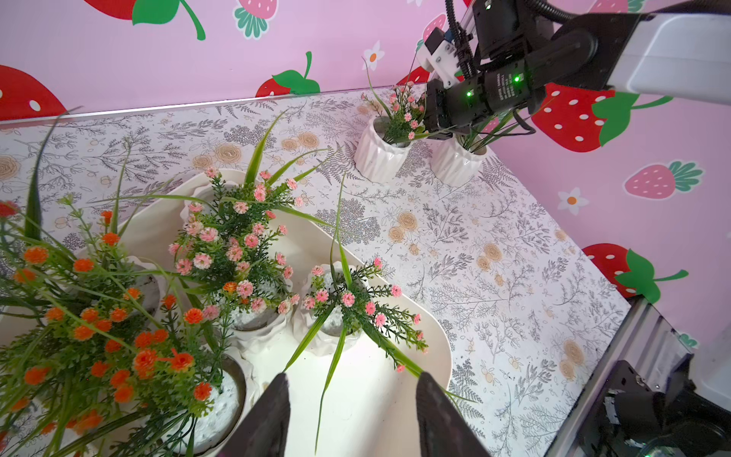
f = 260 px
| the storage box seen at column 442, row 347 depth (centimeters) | 29.5 |
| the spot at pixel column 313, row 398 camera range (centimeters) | 29.3 |
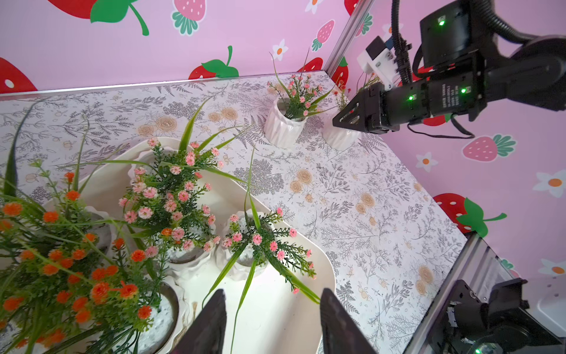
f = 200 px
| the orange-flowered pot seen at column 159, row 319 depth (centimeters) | 21.9 |
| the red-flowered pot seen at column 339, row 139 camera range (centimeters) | 52.3 |
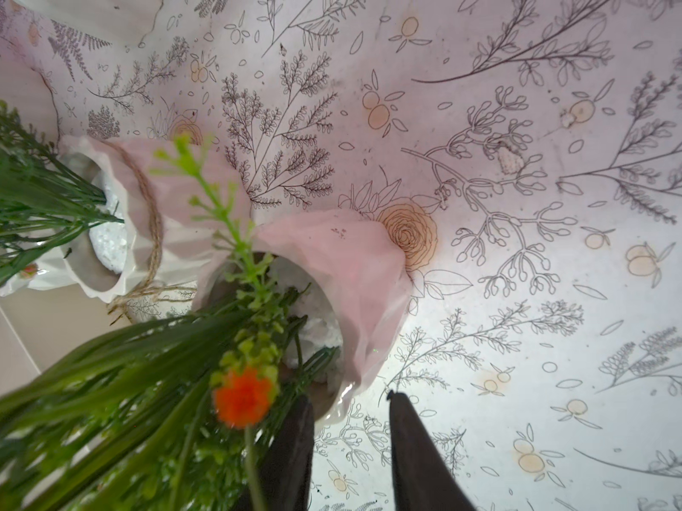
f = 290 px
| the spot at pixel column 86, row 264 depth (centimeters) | 18.4 |
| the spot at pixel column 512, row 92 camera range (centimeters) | 13.3 |
